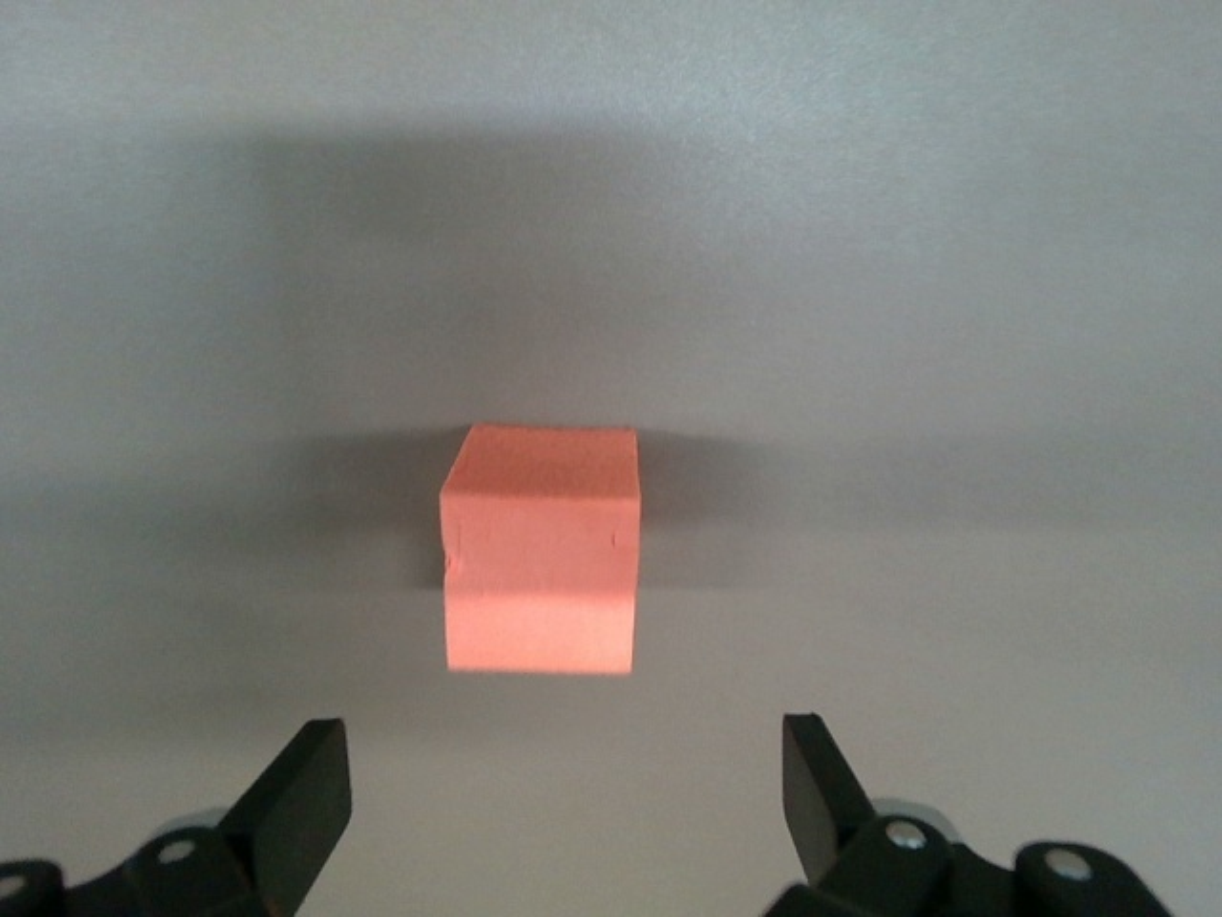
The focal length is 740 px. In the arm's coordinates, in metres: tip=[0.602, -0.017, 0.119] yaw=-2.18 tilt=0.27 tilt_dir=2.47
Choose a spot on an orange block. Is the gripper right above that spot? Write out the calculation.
Orange block: at (541, 505)
Spot straight below the gripper: (581, 575)
Error right in the image ≈ -0.011 m
Error up in the image ≈ 0.023 m
Image right, in the arm's axes = (cos(yaw), sin(yaw)) = (cos(-2.18), sin(-2.18)) = (-0.572, -0.820)
Image up, in the arm's axes = (-sin(yaw), cos(yaw)) = (0.820, -0.572)
Move = error right · image right + error up · image up = -0.011 · (-0.572, -0.820) + 0.023 · (0.820, -0.572) = (0.025, -0.004) m
Target = tip + move = (0.602, -0.017) + (0.025, -0.004) = (0.627, -0.021) m
Distance to move = √(0.025² + (-0.004)²) = 0.025 m
Lined up (within 0.02 m)? 0.025 ≥ 0.02, so no
